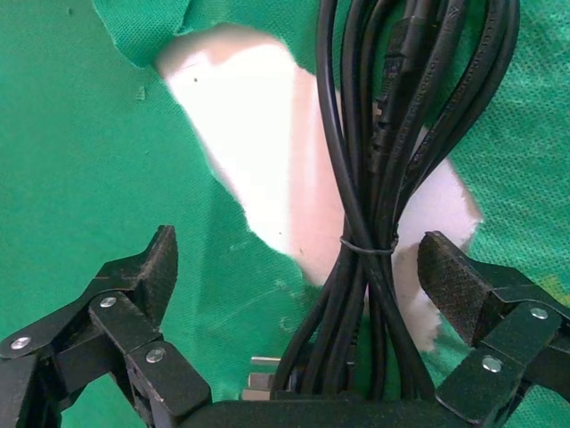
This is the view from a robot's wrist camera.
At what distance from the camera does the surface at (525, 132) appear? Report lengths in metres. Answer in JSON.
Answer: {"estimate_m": 0.125}
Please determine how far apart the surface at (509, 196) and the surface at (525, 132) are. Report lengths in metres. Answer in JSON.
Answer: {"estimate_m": 0.021}
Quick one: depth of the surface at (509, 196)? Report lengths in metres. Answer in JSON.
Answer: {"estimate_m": 0.132}
